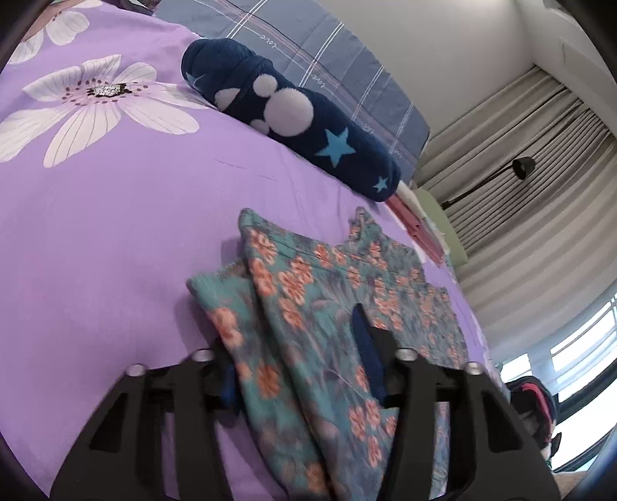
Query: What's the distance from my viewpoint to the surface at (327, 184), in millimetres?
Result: 283 millimetres
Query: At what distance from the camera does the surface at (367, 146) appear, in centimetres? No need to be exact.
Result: 31 centimetres
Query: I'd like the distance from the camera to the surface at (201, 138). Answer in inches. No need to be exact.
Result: 6 inches
